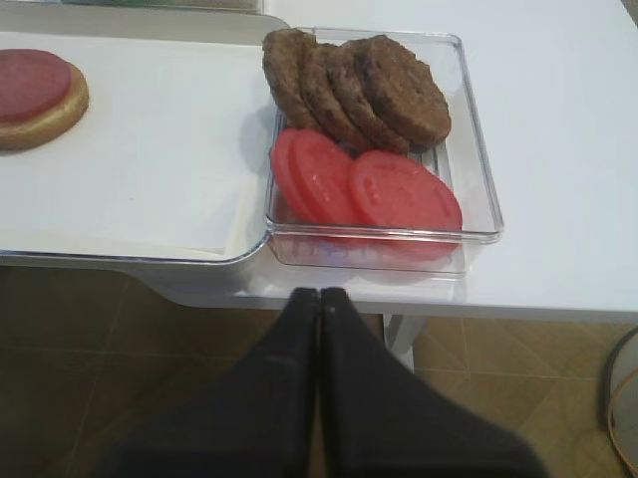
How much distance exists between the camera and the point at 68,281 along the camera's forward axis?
3.824ft

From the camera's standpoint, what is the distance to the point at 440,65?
38.8 centimetres

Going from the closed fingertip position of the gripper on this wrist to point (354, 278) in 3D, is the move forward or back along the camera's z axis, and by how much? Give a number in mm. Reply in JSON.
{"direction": "forward", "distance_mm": 181}

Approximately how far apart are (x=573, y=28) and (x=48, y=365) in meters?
1.119

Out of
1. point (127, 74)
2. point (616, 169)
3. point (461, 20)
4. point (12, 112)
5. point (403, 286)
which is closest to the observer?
point (403, 286)

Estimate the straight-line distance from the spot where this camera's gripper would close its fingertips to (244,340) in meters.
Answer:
1.016

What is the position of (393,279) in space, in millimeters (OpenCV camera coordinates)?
(45, 35, 305)

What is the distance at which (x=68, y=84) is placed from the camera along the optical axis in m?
0.362

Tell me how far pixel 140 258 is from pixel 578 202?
29.6 centimetres

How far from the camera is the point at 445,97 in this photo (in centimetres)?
38.9

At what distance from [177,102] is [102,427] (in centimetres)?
83.7

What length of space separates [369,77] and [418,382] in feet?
0.899

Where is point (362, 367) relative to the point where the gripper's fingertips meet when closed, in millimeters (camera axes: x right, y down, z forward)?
(7, -2, -43)

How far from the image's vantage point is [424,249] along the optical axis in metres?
0.284

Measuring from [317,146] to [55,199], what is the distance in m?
0.179

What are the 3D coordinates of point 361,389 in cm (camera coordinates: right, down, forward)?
(0.6, 2.4, 7.1)

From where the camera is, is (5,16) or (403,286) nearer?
(403,286)

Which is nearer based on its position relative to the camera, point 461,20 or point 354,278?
point 354,278

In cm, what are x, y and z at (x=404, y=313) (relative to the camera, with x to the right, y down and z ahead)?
(5.2, 5.7, 30.9)

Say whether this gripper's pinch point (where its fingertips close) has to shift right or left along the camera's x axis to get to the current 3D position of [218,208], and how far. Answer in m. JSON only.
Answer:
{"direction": "left", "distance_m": 0.069}

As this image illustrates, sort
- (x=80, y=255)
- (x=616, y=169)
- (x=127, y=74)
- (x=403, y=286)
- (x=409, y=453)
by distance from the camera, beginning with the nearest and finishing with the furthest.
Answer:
(x=409, y=453) < (x=80, y=255) < (x=403, y=286) < (x=616, y=169) < (x=127, y=74)

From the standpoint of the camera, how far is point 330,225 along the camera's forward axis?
0.267 metres

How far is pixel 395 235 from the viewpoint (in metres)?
0.268

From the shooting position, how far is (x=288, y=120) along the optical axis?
0.323 m

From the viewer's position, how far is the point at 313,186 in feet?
0.894

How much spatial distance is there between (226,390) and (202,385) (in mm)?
1040

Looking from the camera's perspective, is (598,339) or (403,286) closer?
(403,286)
